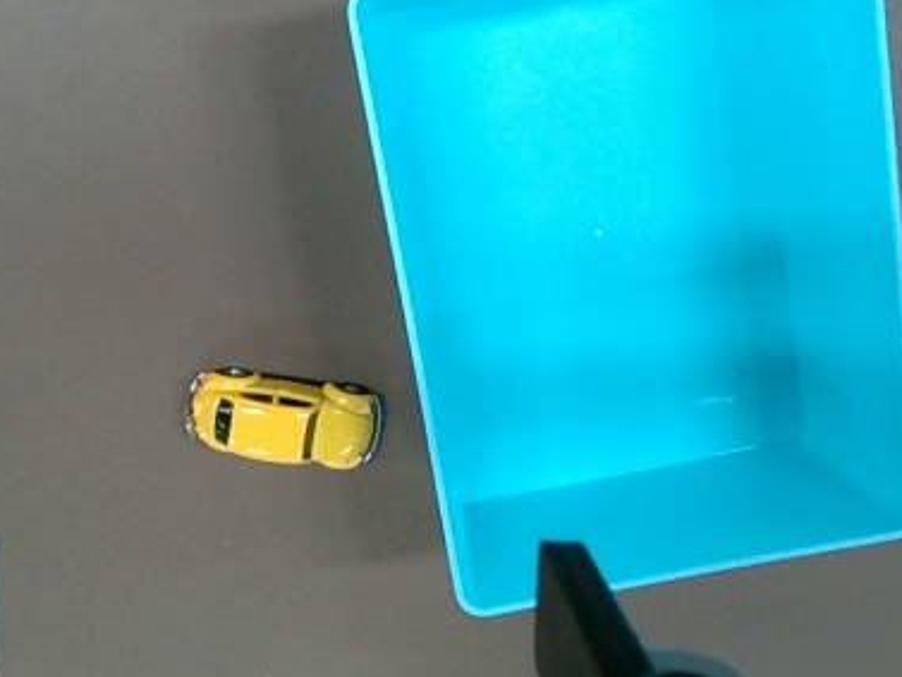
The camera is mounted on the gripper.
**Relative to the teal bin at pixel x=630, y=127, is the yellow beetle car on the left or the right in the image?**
Left

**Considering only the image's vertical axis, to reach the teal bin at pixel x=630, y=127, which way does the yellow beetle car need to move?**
Up

